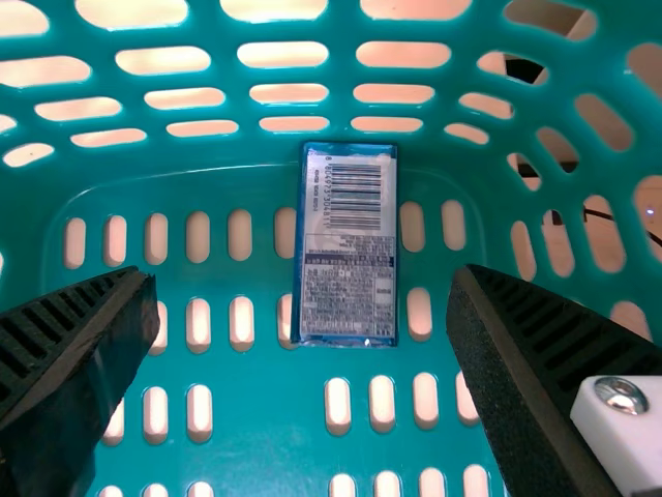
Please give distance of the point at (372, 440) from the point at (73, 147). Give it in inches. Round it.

6in

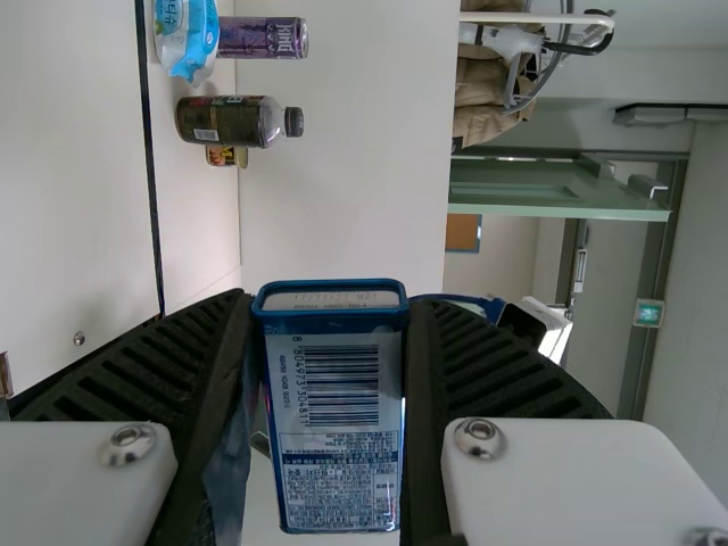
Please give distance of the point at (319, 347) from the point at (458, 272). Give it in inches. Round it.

120in

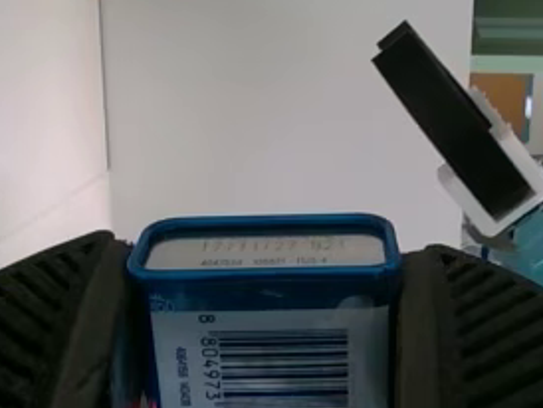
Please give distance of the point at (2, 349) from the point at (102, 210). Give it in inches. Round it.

31in

